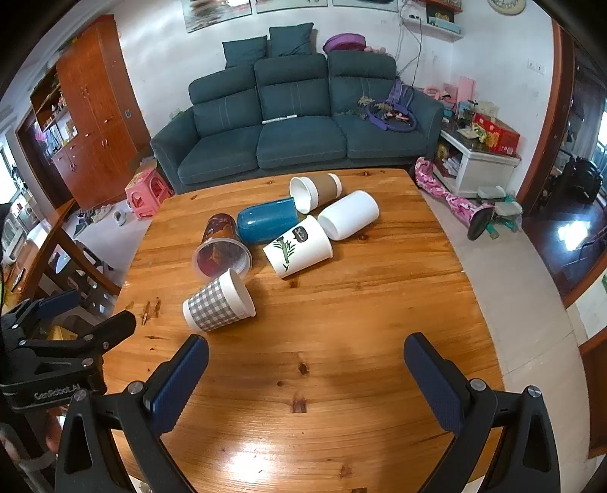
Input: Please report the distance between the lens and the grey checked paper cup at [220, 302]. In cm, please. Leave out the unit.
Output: 26.8
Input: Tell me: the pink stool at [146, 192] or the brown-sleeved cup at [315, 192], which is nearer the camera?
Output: brown-sleeved cup
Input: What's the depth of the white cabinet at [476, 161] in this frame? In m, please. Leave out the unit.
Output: 1.086
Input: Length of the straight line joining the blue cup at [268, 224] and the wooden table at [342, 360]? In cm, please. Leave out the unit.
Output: 22.9
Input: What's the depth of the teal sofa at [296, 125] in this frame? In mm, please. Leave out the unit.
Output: 1440
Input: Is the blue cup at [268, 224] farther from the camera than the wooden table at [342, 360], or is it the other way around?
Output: blue cup
